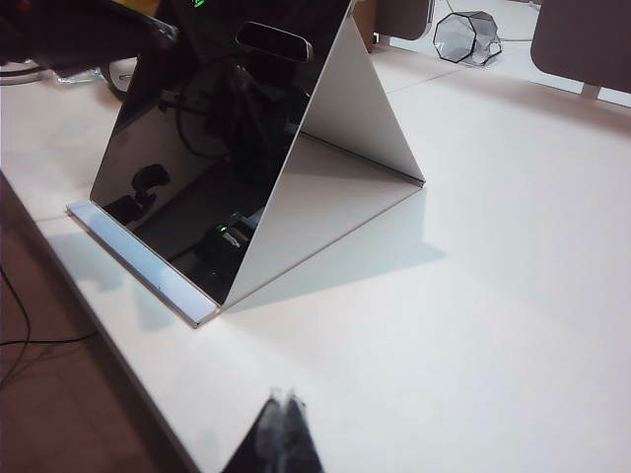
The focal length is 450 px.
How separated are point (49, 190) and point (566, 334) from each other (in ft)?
1.449

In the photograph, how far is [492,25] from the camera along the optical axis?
0.800 m

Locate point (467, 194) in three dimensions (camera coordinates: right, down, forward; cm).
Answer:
(13.9, -3.8, 42.5)

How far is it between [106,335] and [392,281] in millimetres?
192

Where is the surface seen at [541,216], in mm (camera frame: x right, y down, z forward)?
(194, -17, 396)

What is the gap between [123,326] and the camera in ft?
0.935

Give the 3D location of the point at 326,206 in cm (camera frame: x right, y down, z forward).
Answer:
(0.5, -2.6, 40.4)

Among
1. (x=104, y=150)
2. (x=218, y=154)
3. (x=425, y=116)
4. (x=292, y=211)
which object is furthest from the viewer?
(x=425, y=116)

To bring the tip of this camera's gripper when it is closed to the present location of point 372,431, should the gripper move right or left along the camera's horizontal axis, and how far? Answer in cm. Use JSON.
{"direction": "right", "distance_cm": 3.5}

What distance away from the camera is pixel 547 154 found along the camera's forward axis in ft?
1.635

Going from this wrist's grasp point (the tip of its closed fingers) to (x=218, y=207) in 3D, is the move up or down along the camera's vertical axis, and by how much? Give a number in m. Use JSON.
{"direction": "up", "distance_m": 0.058}

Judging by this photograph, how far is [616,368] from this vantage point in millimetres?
263

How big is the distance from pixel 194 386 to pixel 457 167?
0.344 m

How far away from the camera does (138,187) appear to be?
37.1 cm

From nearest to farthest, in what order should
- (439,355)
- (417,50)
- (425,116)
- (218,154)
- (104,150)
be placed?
(439,355), (218,154), (104,150), (425,116), (417,50)

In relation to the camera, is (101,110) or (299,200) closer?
(299,200)

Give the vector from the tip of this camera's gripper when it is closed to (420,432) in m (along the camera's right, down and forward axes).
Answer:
(0.060, 0.063, 0.134)

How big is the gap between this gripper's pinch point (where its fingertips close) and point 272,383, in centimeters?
16.3

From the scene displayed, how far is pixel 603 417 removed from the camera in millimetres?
237

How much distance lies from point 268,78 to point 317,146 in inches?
7.86

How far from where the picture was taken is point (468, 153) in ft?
1.634

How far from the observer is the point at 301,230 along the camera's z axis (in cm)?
37.3

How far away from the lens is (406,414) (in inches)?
9.34

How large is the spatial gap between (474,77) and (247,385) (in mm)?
654

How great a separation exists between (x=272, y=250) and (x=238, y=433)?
0.150m

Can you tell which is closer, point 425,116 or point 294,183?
point 294,183

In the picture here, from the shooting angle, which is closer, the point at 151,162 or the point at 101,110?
the point at 151,162
